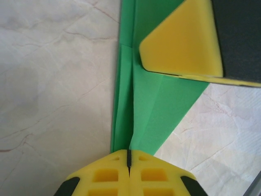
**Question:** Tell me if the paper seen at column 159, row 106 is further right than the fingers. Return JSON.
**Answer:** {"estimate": true}

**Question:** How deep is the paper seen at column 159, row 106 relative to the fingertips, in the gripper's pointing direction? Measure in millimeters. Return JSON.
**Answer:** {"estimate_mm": 29}

